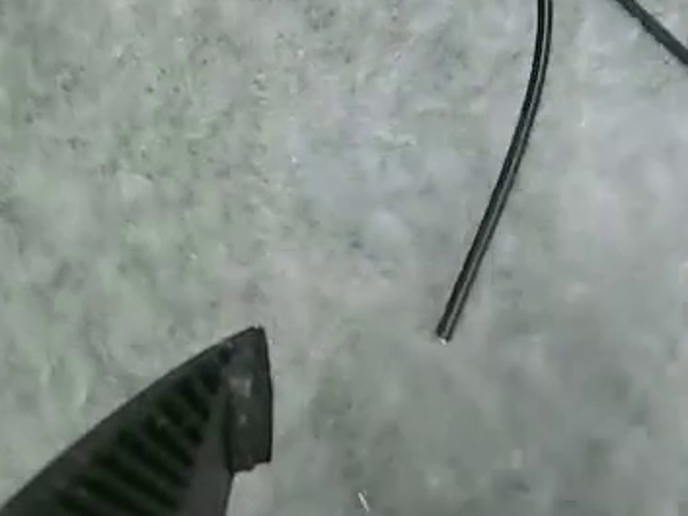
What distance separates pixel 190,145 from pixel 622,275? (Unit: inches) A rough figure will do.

5 inches

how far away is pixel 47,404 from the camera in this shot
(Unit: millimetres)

Looks like 188 millimetres.

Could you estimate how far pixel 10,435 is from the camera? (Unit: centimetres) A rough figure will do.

Approximately 19 centimetres.

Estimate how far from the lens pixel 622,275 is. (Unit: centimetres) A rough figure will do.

Somewhere near 23 centimetres.

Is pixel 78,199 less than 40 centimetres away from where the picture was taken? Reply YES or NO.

YES.

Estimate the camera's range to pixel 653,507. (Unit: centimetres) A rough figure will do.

It's about 23 centimetres away.

